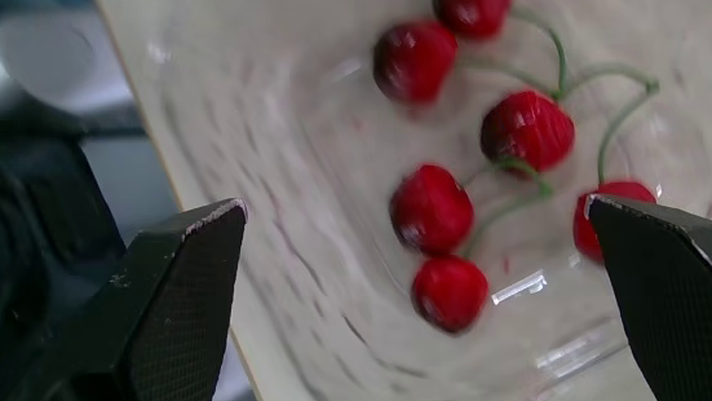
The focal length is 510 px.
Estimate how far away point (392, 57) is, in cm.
18.4
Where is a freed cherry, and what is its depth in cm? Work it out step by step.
Location: (414, 56)
Opposite edges: (415, 22), (415, 105)
Size in the image = 105 - 22 = 83 px
Real size ≈ 2.9 cm
Distance from the camera = focal length · real size / size in the image = 510 · 2.9 / 83 = 17.8 cm
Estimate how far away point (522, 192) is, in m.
0.194
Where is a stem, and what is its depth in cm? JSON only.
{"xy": [651, 88], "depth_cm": 18.8}
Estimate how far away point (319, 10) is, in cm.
20.7
